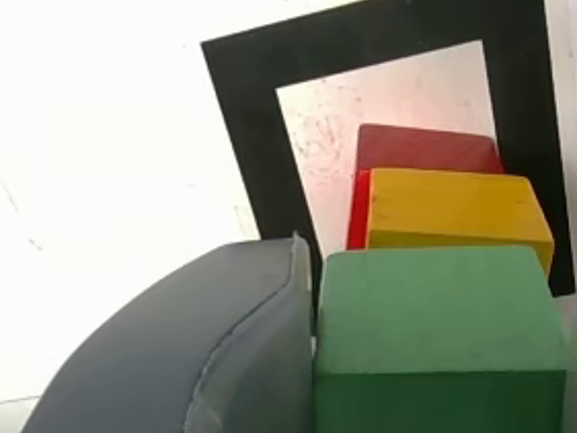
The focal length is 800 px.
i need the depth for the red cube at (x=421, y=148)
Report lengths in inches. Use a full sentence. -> In this image, the depth of the red cube at (x=421, y=148) is roughly 9.7 in.
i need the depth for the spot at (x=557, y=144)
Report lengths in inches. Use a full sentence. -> In this image, the depth of the spot at (x=557, y=144) is roughly 9.6 in.
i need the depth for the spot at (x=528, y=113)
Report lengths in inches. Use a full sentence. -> In this image, the depth of the spot at (x=528, y=113) is roughly 9.6 in.
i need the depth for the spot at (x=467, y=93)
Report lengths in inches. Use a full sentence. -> In this image, the depth of the spot at (x=467, y=93) is roughly 9.5 in.
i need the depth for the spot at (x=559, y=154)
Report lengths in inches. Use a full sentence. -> In this image, the depth of the spot at (x=559, y=154) is roughly 9.7 in.
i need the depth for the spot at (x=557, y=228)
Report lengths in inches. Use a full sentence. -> In this image, the depth of the spot at (x=557, y=228) is roughly 10.1 in.
